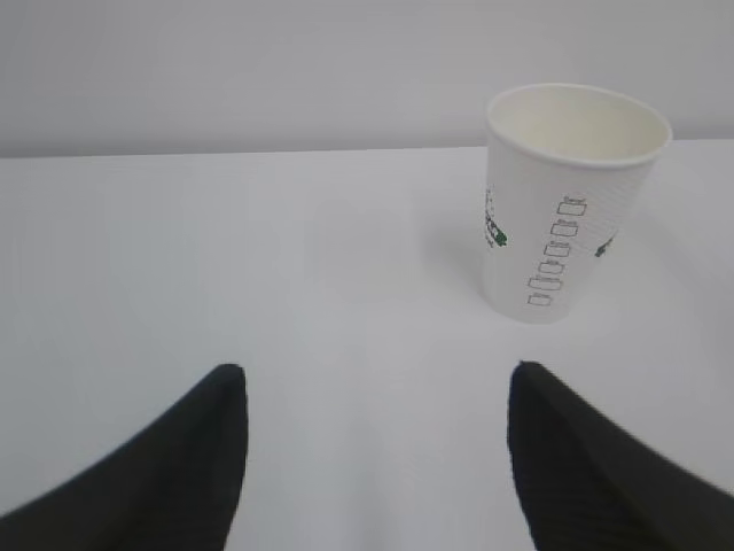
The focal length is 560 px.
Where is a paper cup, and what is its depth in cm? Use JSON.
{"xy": [594, 165], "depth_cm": 24.7}
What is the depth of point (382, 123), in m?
0.499
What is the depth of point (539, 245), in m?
0.287
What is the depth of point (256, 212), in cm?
41.4
